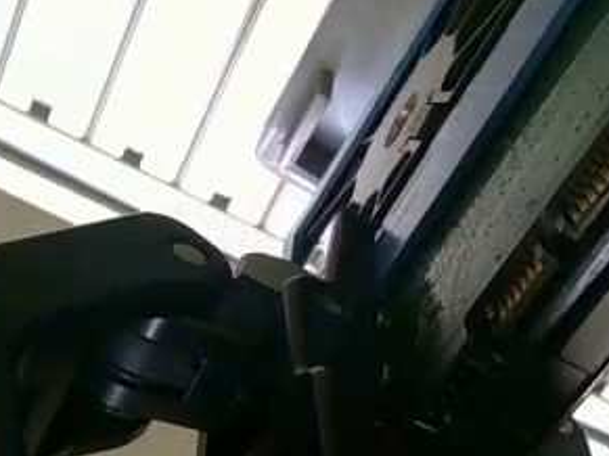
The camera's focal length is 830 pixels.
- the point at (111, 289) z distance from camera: 10.1 centimetres
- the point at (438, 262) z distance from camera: 12.7 centimetres
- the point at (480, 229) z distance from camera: 12.0 centimetres
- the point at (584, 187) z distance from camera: 10.4 centimetres
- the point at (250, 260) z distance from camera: 13.1 centimetres
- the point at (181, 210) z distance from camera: 37.6 centimetres
